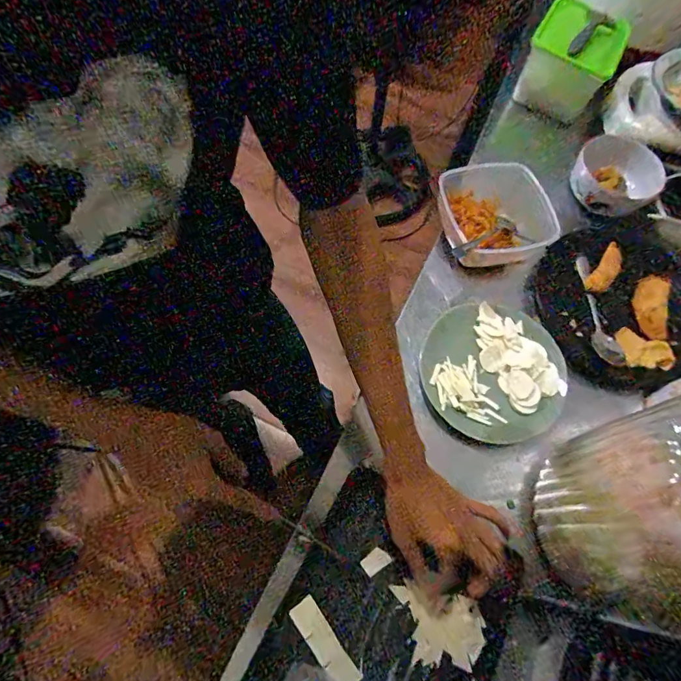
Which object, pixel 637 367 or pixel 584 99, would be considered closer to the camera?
pixel 637 367

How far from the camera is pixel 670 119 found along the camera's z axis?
720 millimetres

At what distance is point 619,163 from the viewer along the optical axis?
30.29 inches

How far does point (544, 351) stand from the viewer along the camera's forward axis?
61.1cm

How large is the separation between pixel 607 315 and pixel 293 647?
0.627 metres

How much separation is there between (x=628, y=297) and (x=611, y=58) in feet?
1.460

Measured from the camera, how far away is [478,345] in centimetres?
61.4

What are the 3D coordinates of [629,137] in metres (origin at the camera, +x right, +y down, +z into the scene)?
(0.522, -0.365, 0.756)

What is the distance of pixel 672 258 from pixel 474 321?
358 millimetres

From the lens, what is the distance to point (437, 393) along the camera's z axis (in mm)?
582

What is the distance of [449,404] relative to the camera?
0.576 m

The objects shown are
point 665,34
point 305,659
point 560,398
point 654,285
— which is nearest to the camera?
point 305,659

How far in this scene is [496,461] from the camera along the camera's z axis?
0.578 metres

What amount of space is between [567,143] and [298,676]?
0.952m

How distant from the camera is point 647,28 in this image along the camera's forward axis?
0.782m

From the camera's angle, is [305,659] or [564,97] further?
[564,97]

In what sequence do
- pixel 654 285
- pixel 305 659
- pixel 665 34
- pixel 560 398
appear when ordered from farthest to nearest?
1. pixel 665 34
2. pixel 654 285
3. pixel 560 398
4. pixel 305 659

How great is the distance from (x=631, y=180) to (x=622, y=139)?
0.263 feet

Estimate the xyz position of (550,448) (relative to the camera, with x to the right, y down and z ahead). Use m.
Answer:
(0.278, 0.142, 0.549)

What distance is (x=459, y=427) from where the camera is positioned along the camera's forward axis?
56.2cm

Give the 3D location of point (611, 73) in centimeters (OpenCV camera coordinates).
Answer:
(49.1, -48.3, 76.2)

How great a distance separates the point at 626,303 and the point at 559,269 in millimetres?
118

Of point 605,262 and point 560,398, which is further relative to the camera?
point 605,262
